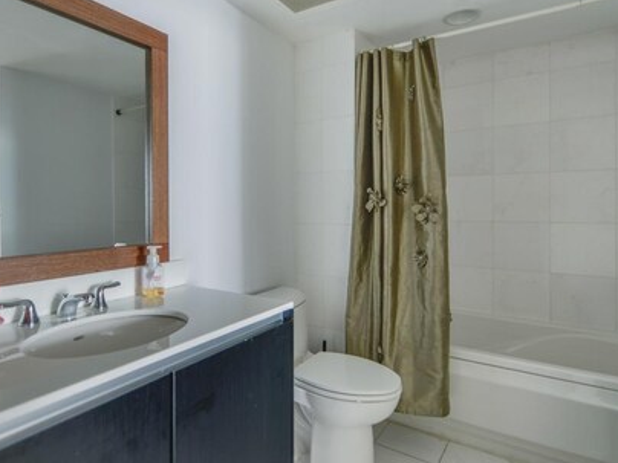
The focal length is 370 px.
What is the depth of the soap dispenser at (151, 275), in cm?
135.4
